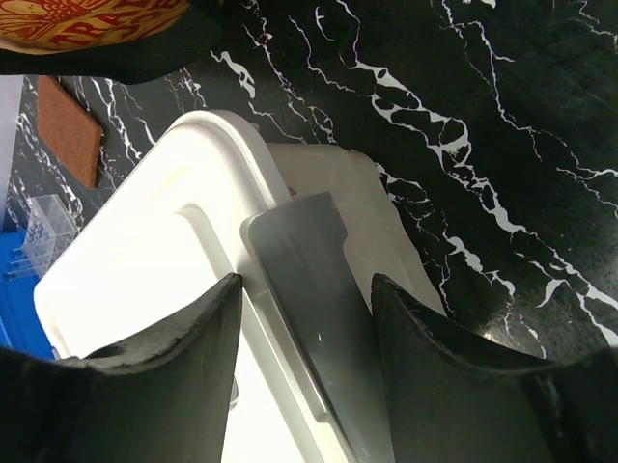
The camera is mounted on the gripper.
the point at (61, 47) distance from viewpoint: 24.6 cm
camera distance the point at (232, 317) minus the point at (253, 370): -2.2 cm
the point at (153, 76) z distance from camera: 27.2 cm
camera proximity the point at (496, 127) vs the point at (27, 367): the point at (27, 367)
